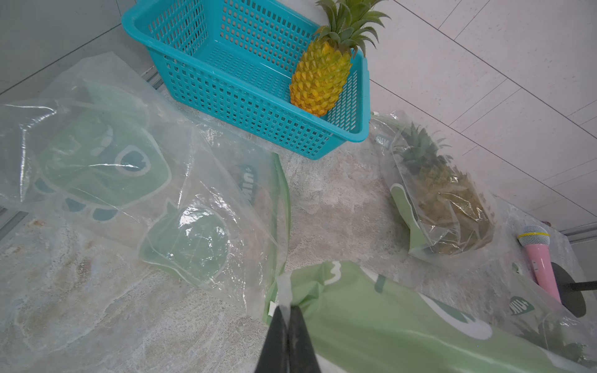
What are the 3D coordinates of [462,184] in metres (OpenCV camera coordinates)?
(0.281, -0.017, 0.339)

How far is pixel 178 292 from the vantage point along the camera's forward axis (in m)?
0.23

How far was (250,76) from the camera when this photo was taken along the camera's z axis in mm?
432

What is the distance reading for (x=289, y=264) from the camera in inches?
11.34

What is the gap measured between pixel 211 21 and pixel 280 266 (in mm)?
455

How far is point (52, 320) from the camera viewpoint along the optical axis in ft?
0.64

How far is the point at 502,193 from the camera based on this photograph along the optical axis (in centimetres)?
59.9

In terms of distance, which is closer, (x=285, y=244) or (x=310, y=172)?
(x=285, y=244)

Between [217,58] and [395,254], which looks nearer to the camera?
[395,254]

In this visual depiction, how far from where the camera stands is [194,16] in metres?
0.36

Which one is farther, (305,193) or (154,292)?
(305,193)

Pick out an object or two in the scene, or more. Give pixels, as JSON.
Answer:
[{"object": "green-printed zip-top bag", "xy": [371, 310]}]

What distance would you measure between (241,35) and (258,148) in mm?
251

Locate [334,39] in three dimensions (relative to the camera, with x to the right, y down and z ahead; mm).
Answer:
(69, -230, 326)

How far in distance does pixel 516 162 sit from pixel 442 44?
1.187 feet

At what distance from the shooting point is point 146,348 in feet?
0.68

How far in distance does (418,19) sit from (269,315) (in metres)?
0.52

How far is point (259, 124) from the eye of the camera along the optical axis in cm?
33.7
